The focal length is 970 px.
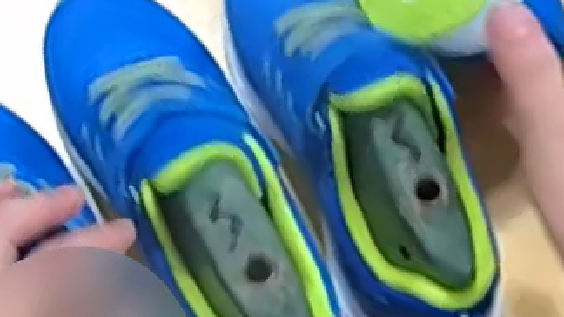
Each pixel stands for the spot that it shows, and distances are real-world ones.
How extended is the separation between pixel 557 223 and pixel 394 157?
0.07 meters

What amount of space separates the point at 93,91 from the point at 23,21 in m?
0.12

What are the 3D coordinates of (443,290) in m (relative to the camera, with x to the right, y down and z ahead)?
(0.067, 0.055, 0.416)

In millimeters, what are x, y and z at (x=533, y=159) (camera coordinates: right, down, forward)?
(98, 0, 393)

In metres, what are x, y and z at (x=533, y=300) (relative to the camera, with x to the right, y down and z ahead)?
(0.131, 0.074, 0.526)

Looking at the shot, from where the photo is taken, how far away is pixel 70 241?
1.254 ft

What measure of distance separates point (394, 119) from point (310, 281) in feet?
0.26

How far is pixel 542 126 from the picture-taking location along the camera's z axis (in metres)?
0.39

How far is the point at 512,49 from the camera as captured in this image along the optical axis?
39.6cm

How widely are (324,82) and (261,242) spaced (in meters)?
0.08

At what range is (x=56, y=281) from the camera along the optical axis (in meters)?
0.38

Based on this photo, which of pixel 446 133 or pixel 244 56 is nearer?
pixel 446 133

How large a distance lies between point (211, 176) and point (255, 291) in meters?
0.05

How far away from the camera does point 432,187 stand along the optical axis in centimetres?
41.4

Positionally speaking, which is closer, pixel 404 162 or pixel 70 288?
pixel 70 288

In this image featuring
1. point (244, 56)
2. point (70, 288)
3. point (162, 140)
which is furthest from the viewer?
point (244, 56)

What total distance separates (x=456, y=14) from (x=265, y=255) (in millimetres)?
137

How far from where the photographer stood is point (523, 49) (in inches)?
15.57

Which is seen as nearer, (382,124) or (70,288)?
(70,288)

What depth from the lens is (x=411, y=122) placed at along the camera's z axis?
42.7 centimetres

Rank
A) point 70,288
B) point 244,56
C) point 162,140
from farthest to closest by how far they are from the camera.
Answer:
point 244,56 → point 162,140 → point 70,288

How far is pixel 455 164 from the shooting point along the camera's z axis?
1.470 feet

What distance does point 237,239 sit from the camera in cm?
40.5
